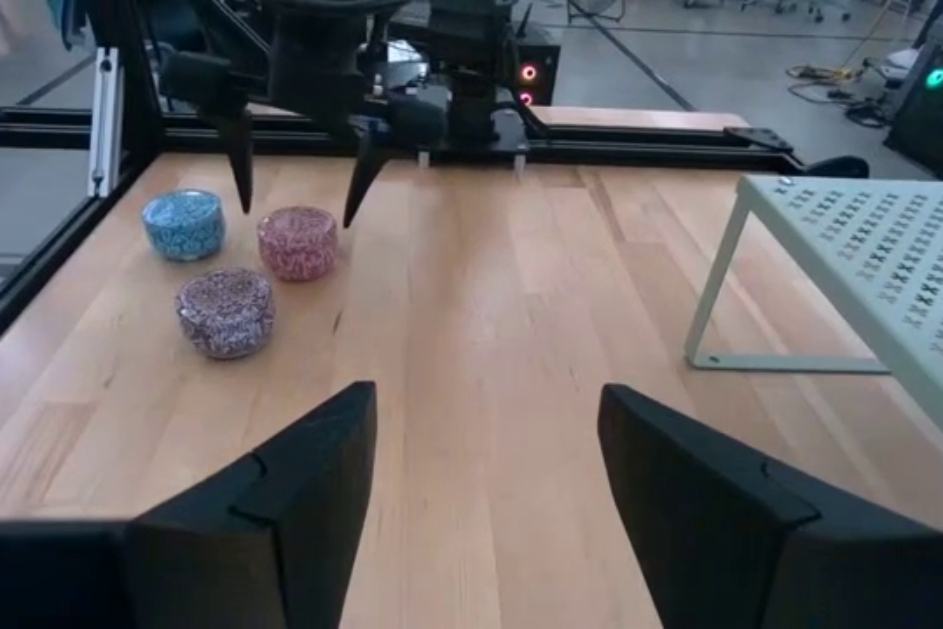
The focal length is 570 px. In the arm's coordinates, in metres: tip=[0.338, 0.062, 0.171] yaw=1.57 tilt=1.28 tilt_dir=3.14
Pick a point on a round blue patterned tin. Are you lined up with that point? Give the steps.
Round blue patterned tin: pixel (182, 215)
Where the gripper would land if it went straight down: below the image
Offset right in the image ≈ -0.218 m
Offset up in the image ≈ 0.330 m
Image right, in the arm's axes = (cos(yaw), sin(yaw)) = (cos(1.57), sin(1.57)) = (0.001, 1.000)
Image up, in the arm's axes = (-sin(yaw), cos(yaw)) = (-1.000, 0.001)
Move = offset right · image right + offset up · image up = -0.218 · (0.001, 1.000) + 0.330 · (-1.000, 0.001) = (-0.330, -0.218) m
Target = tip + move = (0.338, 0.062) + (-0.330, -0.218) = (0.008, -0.156) m
Distance to move = √((-0.330)² + (-0.218)²) = 0.396 m
Lined up (within 0.02 m)? 0.396 ≥ 0.02, so no
